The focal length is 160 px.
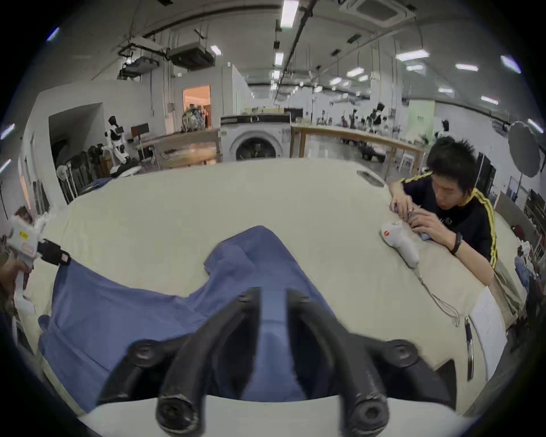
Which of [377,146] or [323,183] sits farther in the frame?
[377,146]

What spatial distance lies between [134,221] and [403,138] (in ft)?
18.40

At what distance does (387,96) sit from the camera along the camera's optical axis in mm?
3768

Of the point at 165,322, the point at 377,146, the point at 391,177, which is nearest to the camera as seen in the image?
the point at 165,322

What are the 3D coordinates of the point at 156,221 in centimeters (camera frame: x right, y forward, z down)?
(-33.4, 38.7, 0.9)

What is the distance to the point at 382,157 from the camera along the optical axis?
3229 millimetres

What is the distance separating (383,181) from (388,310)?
66.2 centimetres

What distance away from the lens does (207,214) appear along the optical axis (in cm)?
41.7

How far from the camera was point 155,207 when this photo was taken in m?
0.45

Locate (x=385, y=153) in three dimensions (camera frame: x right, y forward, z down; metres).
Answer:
(2.845, 3.228, -1.653)

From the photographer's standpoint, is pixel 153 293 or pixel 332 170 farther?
pixel 332 170

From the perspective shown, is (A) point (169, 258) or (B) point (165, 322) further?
(A) point (169, 258)

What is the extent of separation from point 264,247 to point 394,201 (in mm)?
464

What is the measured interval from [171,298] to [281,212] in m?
0.32

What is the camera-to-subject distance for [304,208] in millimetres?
442

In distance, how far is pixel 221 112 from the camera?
4.99 metres

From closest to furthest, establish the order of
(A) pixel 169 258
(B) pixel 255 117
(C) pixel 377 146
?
(A) pixel 169 258 → (B) pixel 255 117 → (C) pixel 377 146

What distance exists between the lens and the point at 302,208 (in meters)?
0.44

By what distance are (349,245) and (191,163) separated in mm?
1605

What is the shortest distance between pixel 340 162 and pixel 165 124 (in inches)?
245.14

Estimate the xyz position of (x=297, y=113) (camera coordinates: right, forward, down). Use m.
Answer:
(1.136, 6.458, -4.898)

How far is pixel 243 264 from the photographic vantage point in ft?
0.84

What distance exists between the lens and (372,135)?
1222mm
